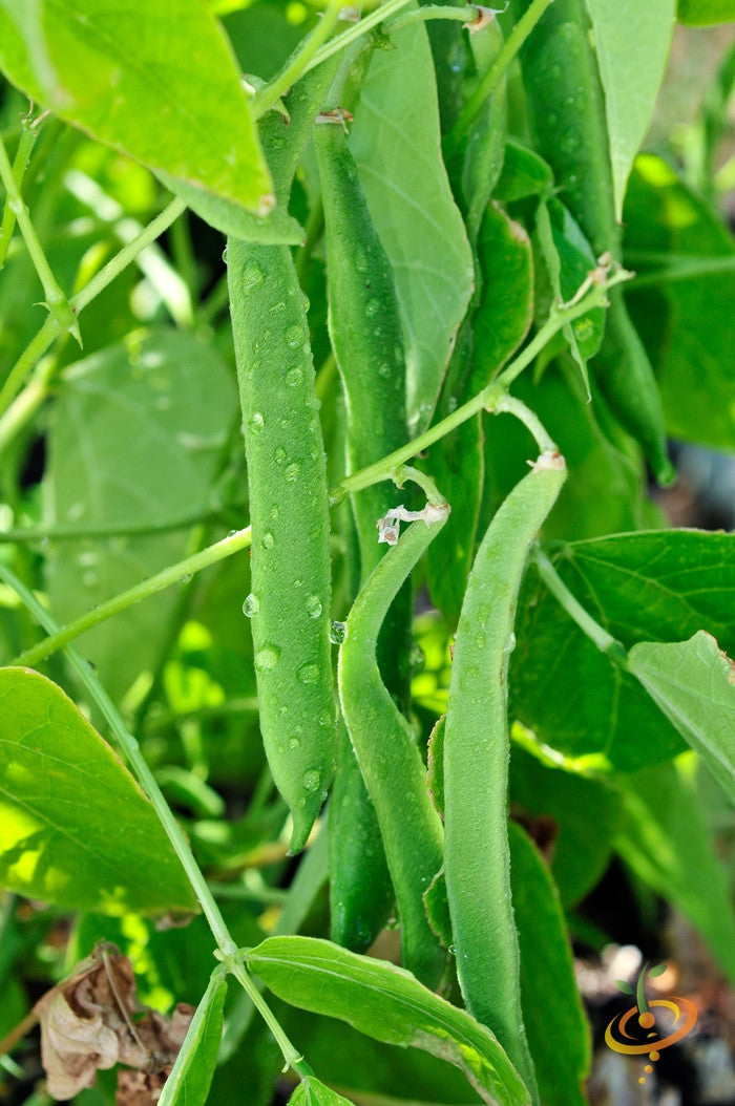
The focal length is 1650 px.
### Pick the larger object: the flat bean pod seen at x=370, y=438 or the small white flower remnant seen at x=407, y=515.
the flat bean pod

### For this image, determine the depth of the broad green leaf seen at x=413, y=208.
It's about 11.6 inches away.

### Next, the distance between the flat bean pod seen at x=370, y=438 and the broad green leaf seen at x=413, y=208.
About 1.7 inches apart.

